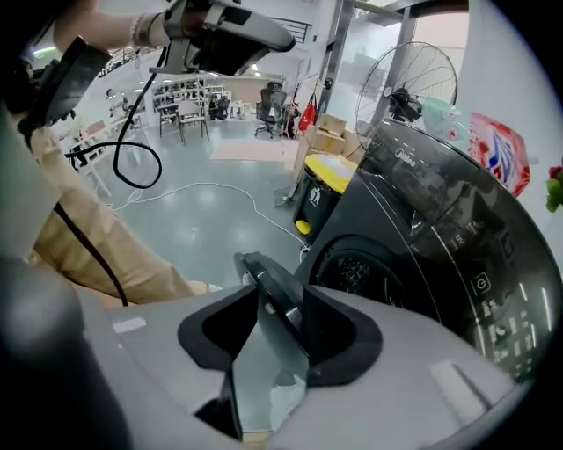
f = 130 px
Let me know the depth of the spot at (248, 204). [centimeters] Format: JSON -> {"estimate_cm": 114.1}
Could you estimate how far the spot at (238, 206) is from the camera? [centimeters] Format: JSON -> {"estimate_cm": 110.7}
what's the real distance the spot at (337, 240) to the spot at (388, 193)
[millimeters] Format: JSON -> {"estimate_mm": 186}
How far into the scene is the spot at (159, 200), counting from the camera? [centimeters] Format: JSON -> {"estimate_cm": 102.3}
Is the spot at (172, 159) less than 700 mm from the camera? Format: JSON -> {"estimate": false}
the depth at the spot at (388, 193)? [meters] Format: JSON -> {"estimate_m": 0.179}
